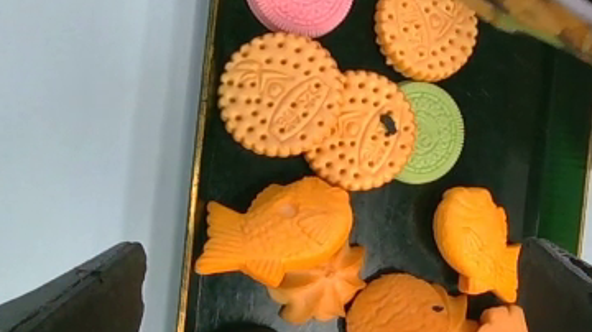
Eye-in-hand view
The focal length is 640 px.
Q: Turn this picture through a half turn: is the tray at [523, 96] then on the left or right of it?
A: left
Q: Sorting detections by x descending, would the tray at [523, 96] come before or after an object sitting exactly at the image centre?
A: before
